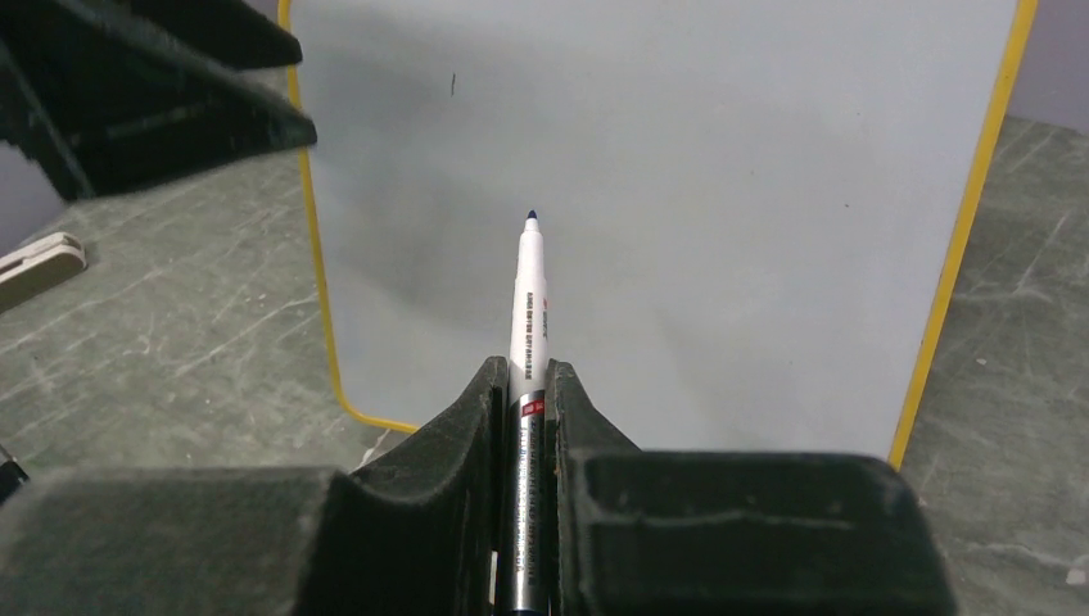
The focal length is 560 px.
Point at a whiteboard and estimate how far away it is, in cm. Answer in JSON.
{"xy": [731, 140], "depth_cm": 25.7}
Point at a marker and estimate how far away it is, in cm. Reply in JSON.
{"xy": [523, 584], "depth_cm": 9.9}
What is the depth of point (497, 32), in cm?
26.9
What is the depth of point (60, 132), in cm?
17.8
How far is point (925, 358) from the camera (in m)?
0.265
